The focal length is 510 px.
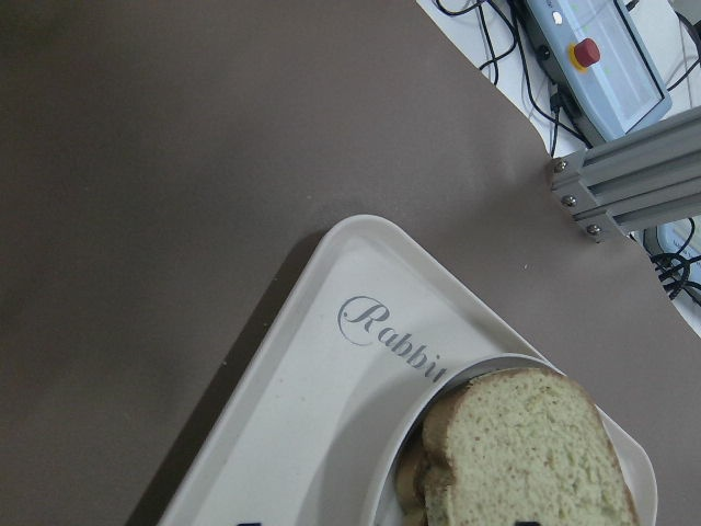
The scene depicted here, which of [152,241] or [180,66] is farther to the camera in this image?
[180,66]

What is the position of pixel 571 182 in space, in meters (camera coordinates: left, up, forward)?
(-0.154, 0.058, 0.356)

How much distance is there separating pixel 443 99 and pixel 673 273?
378 millimetres

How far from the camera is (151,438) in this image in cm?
19.3

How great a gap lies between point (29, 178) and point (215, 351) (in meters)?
0.10

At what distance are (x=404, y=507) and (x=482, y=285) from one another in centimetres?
13.6

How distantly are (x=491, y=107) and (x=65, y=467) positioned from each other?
1.046 ft

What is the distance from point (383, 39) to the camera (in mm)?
307

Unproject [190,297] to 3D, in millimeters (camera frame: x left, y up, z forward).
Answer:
(67, -13, 211)

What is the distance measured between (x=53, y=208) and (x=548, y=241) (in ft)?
0.99

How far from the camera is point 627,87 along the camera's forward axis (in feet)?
2.09

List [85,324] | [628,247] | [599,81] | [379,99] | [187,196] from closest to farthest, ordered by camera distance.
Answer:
[85,324]
[187,196]
[379,99]
[628,247]
[599,81]

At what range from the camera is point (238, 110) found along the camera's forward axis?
0.794 feet

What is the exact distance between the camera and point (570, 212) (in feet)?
1.24

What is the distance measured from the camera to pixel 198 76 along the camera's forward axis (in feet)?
0.77

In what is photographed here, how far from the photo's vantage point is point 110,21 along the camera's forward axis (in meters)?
0.21

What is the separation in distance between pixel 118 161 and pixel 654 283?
0.42 metres

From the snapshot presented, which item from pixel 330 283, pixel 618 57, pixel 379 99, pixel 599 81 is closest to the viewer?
pixel 330 283

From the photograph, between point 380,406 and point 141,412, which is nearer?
point 141,412

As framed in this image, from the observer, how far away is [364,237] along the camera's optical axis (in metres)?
0.26

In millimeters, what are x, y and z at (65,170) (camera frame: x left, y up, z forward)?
(110, 37, 195)

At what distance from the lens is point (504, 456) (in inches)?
9.16

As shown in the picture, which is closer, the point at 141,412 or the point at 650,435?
the point at 141,412
